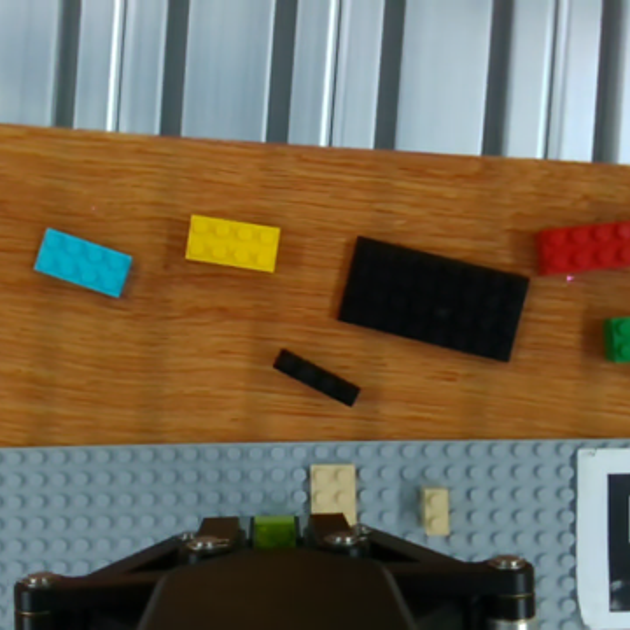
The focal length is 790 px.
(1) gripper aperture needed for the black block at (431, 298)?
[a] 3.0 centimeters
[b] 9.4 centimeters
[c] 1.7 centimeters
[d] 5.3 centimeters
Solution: a
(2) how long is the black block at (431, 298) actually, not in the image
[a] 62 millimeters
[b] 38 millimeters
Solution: a
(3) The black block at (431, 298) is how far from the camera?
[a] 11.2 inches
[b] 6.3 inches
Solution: a
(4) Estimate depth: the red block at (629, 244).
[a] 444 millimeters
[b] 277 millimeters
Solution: b
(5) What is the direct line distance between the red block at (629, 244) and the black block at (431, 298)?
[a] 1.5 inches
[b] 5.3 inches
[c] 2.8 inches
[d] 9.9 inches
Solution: c
